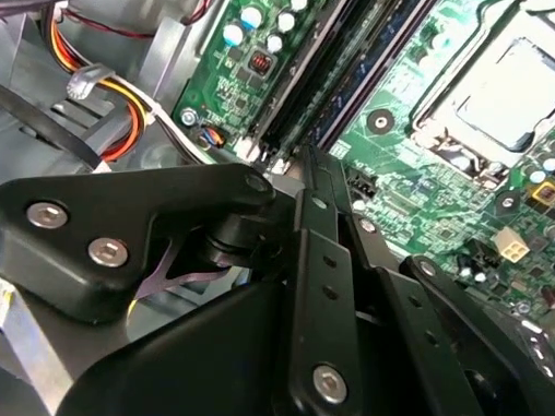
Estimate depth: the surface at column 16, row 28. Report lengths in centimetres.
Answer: 13.7
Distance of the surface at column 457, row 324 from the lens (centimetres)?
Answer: 10.8
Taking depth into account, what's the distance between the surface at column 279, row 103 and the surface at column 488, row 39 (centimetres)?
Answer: 8.6
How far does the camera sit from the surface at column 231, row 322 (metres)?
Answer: 0.077
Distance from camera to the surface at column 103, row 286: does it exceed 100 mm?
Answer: no
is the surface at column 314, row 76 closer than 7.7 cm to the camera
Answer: no
